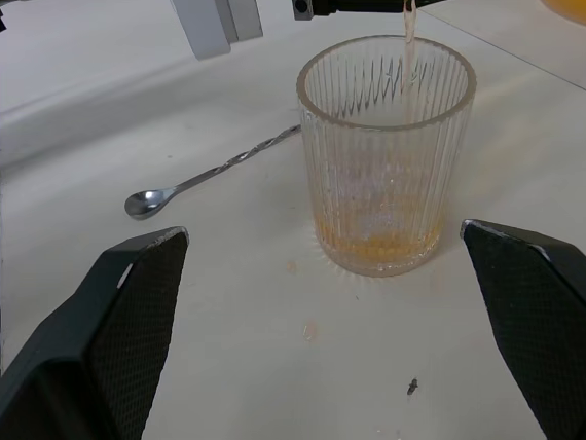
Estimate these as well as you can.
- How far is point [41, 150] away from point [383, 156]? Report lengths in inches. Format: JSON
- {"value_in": 11.0}
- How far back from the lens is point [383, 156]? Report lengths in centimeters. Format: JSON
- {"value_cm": 15.2}
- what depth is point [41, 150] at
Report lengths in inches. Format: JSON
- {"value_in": 12.1}
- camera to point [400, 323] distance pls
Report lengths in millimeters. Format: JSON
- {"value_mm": 191}
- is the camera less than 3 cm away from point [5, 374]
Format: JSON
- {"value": false}
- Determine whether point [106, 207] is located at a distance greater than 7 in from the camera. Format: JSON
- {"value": true}
